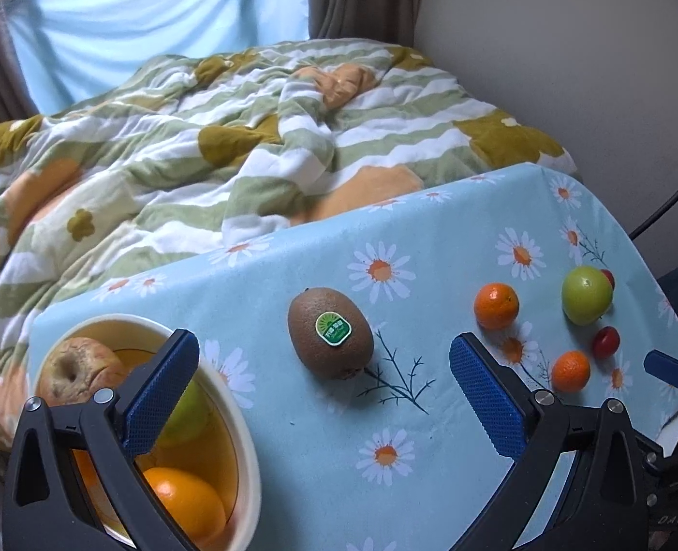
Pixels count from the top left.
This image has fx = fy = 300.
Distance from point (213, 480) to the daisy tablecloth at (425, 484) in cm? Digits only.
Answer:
13.9
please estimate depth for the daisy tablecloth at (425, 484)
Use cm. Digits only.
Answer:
16.1
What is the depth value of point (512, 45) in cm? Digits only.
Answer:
58.5
